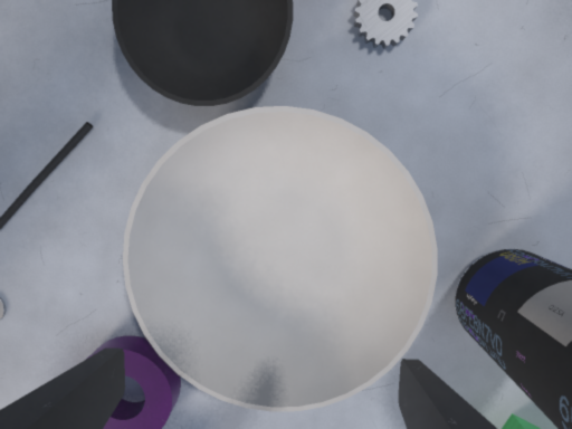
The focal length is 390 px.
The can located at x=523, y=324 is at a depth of 7.1 inches.
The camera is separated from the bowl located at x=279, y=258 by 9.9 inches.
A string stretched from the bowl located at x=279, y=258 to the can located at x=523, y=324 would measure 5.4 inches.
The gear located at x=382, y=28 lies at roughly 8.9 inches from the camera.
